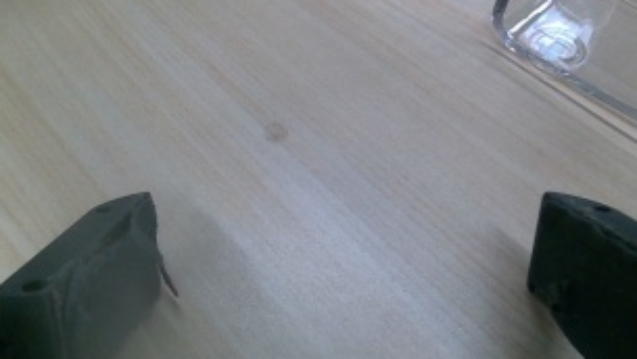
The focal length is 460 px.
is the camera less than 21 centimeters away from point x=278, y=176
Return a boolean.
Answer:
True
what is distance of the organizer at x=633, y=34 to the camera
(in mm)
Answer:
141 millimeters.
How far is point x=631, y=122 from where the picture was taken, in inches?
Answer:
4.9 inches.
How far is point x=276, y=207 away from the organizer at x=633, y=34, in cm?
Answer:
12.1 centimeters.
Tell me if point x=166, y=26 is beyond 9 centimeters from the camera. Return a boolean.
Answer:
True
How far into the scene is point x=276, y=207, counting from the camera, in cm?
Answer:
11.0 centimeters.
